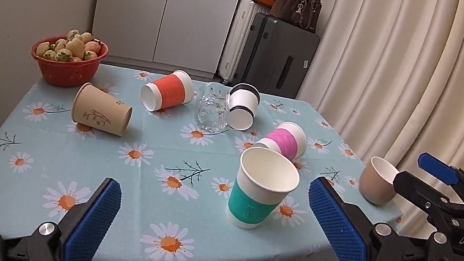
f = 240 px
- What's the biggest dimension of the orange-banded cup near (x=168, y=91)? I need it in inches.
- about 4.3 in
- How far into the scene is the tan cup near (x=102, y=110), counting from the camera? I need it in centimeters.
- about 33.3 cm
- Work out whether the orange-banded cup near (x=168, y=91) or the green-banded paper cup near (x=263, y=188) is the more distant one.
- the orange-banded cup
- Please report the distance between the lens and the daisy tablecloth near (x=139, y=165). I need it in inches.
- about 13.0 in
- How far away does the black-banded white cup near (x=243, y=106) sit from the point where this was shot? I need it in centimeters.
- about 47.6 cm
